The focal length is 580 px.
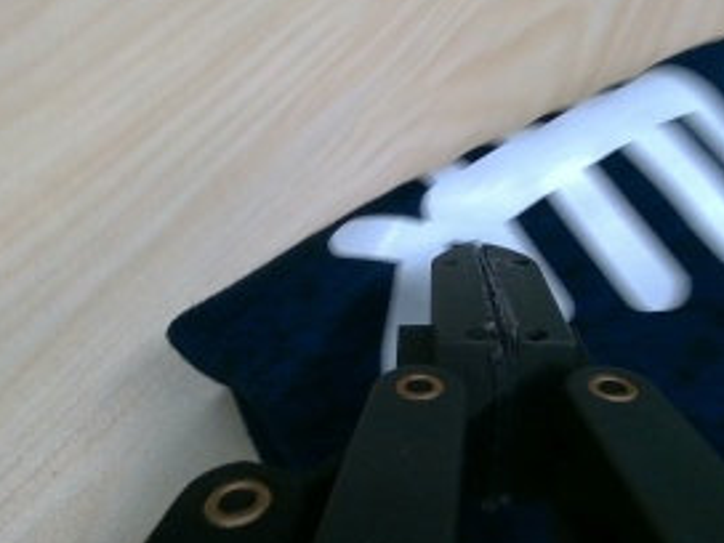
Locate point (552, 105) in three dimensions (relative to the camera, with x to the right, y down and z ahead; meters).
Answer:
(0.067, -0.058, 0.194)

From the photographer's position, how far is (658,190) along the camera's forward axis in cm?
16.1

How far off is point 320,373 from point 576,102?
0.138m

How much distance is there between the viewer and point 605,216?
159 millimetres

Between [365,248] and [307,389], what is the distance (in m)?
0.038

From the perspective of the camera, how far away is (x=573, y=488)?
0.071 meters

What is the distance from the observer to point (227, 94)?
0.591ft

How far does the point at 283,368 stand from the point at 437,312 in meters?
0.047

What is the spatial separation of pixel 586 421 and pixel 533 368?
16 millimetres

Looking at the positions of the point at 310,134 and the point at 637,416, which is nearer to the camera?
the point at 637,416

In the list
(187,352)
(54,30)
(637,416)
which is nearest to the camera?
(637,416)

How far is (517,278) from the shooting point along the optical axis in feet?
0.322

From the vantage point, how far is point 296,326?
12.9cm

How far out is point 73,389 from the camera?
0.141m

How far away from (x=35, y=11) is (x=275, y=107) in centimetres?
7.8

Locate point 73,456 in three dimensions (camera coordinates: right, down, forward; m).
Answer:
(-0.063, 0.041, 0.136)

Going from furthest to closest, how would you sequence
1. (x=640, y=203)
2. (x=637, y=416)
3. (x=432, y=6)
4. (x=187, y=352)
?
(x=432, y=6) → (x=640, y=203) → (x=187, y=352) → (x=637, y=416)

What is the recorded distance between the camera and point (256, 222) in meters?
0.163

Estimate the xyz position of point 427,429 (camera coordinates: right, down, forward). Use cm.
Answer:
(0.7, 1.8, 6.5)

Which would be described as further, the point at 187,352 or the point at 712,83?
the point at 712,83

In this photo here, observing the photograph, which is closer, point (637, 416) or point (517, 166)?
point (637, 416)

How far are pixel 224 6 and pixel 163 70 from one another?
0.033 meters

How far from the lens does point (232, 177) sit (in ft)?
0.553
